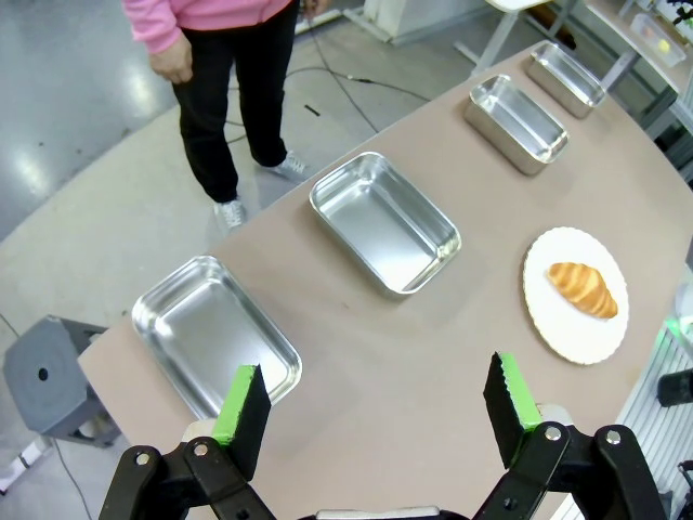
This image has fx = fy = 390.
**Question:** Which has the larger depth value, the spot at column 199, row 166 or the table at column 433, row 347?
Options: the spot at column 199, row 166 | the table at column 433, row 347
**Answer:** the spot at column 199, row 166

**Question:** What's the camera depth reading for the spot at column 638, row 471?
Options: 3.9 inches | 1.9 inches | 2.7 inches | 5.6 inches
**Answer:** 2.7 inches

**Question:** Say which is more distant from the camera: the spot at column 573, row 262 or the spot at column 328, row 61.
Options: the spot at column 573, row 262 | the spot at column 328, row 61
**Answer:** the spot at column 328, row 61

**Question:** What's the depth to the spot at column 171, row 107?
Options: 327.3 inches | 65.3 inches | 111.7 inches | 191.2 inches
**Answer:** 65.3 inches

